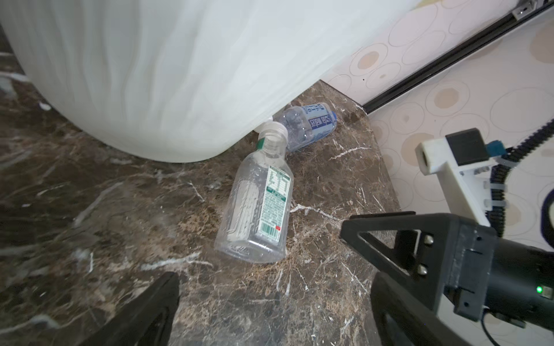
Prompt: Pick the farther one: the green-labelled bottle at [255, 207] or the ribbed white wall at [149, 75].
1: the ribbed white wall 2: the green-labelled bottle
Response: 2: the green-labelled bottle

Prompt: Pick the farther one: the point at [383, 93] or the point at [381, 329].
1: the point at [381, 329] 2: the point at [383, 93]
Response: 2: the point at [383, 93]

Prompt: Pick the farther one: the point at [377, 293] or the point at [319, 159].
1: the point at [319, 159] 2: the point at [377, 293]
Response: 1: the point at [319, 159]

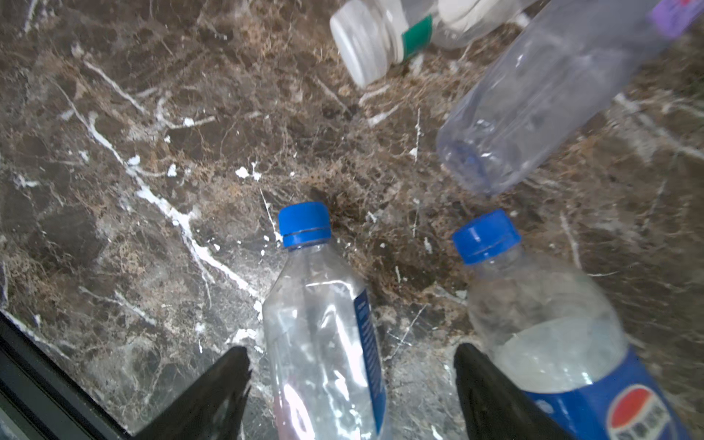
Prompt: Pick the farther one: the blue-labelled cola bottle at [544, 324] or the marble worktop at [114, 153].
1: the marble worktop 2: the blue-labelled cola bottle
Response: 1: the marble worktop

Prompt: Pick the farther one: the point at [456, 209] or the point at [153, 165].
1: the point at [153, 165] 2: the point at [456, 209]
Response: 1: the point at [153, 165]

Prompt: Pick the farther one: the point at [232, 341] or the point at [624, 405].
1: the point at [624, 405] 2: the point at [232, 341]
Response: 2: the point at [232, 341]

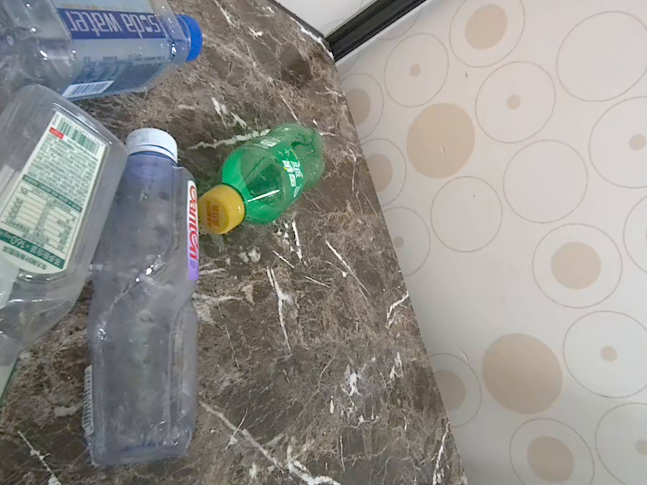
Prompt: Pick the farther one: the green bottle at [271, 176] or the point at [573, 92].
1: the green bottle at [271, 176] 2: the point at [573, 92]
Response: 2: the point at [573, 92]

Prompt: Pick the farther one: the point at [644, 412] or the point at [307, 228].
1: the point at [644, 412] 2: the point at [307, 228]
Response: 1: the point at [644, 412]

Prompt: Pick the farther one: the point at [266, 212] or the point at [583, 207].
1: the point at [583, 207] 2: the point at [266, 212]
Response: 1: the point at [583, 207]

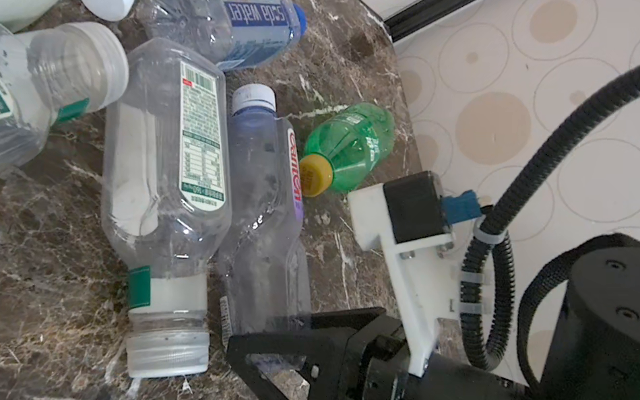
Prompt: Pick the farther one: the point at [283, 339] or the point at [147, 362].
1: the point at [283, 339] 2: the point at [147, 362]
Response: 1: the point at [283, 339]

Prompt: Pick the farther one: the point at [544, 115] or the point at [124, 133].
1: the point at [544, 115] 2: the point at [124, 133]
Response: 1: the point at [544, 115]

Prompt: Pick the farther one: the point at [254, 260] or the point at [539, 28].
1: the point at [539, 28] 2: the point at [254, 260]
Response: 1: the point at [539, 28]

